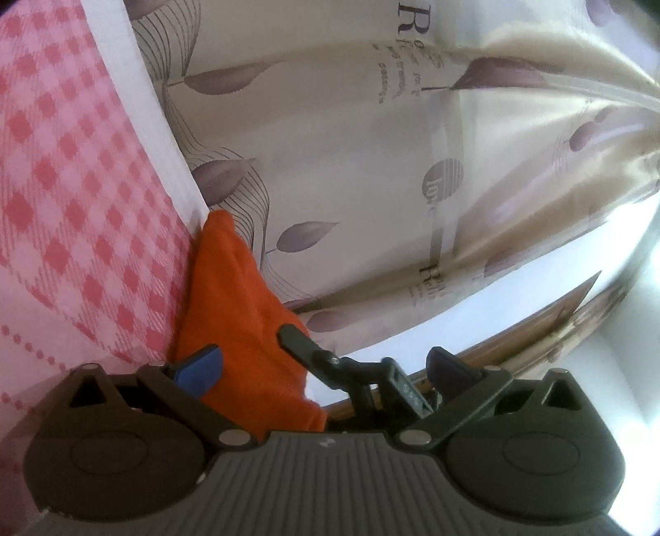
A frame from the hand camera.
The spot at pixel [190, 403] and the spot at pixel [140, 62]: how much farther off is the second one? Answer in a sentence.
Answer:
Depth difference is 0.125m.
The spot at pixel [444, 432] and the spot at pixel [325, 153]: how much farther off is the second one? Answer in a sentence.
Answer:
Depth difference is 0.306m.
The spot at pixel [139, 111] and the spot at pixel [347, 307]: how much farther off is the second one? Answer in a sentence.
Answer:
Depth difference is 0.372m.
